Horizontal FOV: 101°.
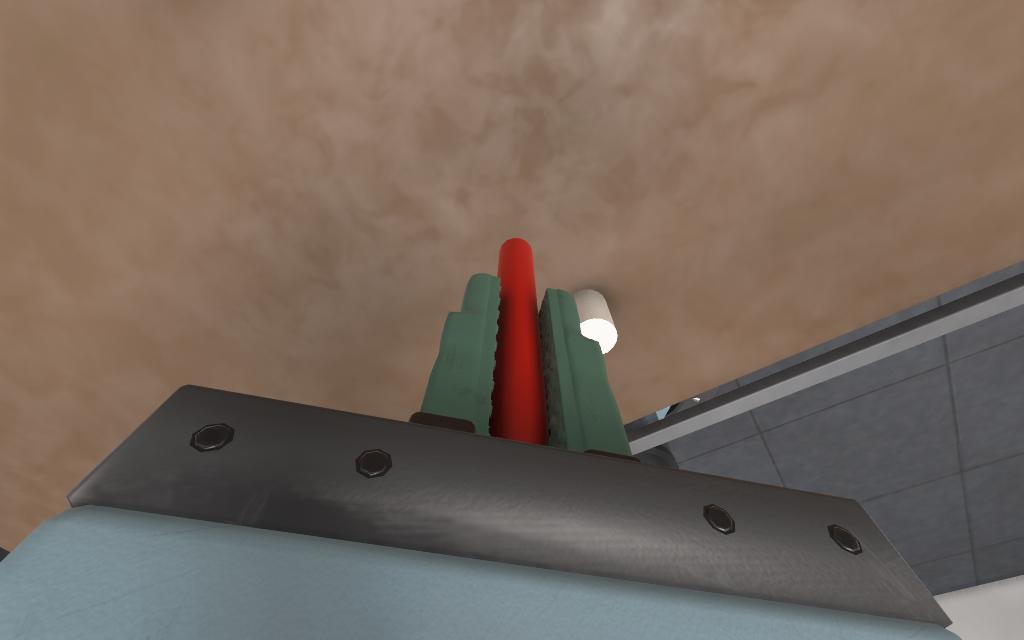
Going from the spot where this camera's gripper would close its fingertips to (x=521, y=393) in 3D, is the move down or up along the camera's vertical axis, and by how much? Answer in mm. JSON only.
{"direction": "down", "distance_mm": 23}

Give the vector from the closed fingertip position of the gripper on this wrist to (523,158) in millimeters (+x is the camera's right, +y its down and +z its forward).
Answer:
(7, -115, 163)

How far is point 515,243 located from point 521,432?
4.59 inches

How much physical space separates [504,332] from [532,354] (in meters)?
0.013

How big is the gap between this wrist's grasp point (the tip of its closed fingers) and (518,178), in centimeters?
19.9

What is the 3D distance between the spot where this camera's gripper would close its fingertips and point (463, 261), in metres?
0.215

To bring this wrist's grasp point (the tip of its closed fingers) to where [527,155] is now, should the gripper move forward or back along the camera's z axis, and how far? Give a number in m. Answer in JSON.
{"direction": "forward", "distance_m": 0.162}

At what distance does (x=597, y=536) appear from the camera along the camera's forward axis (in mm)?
56

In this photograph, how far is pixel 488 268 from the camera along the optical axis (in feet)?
1.186

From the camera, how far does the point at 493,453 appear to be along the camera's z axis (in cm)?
6.3

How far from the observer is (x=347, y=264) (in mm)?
362

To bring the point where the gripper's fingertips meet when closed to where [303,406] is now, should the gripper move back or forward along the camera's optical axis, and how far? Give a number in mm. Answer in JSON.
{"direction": "back", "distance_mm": 90}

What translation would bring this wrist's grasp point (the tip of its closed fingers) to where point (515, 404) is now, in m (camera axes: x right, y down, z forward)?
(-0.001, 0.025, -0.053)

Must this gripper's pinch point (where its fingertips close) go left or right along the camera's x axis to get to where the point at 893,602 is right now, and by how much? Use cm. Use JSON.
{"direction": "right", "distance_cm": 5.0}

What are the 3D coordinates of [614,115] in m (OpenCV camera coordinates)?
(0.072, -0.144, 0.300)

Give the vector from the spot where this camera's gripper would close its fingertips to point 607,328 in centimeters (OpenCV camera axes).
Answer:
(7.3, 1.2, 17.9)

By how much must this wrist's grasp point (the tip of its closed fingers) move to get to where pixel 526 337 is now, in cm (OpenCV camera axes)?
(0.2, 1.0, -2.7)

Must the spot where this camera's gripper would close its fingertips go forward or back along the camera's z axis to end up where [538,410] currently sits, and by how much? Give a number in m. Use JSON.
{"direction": "back", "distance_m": 0.052}

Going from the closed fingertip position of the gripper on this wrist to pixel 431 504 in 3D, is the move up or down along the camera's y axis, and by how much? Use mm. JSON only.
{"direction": "down", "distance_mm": 29}
